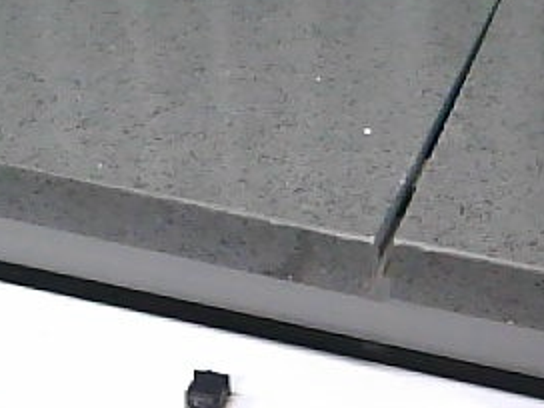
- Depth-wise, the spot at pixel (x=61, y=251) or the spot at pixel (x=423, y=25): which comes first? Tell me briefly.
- Going with the spot at pixel (x=61, y=251).
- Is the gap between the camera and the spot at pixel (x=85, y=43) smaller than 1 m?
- Yep.
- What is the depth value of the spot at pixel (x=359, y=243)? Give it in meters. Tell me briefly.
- Somewhere near 0.513 m.
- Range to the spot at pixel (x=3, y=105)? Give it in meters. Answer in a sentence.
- The camera is 0.626 m from the spot at pixel (x=3, y=105).
